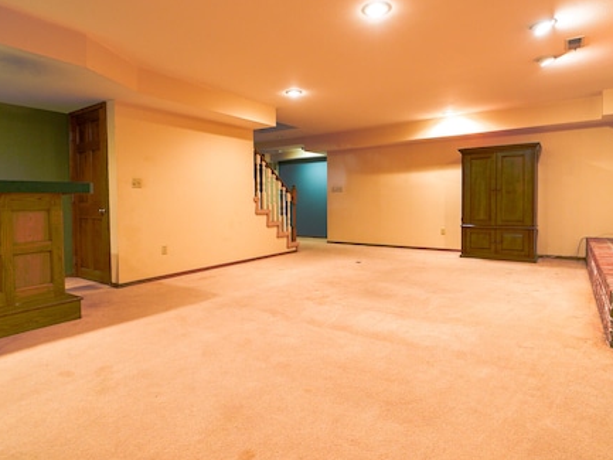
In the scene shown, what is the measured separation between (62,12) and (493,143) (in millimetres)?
6886

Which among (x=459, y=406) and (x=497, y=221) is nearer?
(x=459, y=406)

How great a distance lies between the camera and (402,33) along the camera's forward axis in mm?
3364

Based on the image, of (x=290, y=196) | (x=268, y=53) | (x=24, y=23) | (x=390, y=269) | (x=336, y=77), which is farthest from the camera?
(x=290, y=196)

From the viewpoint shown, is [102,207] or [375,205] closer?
[102,207]

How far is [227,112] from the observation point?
17.1ft

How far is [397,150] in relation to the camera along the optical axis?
26.6 feet

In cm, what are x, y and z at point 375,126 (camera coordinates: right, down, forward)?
(143, -216, 762)

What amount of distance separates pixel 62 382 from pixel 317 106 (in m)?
5.04

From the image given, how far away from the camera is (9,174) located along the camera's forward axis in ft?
15.9

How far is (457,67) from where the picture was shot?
4.25 metres

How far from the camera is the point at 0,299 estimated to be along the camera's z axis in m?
2.99

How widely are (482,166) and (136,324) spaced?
19.3 feet

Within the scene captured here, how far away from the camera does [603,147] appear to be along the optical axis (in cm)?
606

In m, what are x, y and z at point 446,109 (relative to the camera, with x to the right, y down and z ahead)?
(2.39, -2.07, 6.31)

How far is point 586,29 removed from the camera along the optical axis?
3.34m

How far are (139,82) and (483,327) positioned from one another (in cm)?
424

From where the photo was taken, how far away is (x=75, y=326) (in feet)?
10.5

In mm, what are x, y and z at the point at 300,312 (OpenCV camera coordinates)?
(-55, 750, 3510)

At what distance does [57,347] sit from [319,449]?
216 centimetres

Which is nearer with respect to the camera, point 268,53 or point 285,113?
point 268,53

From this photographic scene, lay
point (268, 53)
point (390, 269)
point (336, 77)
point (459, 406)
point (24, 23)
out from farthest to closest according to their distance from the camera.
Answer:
point (390, 269), point (336, 77), point (268, 53), point (24, 23), point (459, 406)

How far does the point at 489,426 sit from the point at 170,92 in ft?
14.7
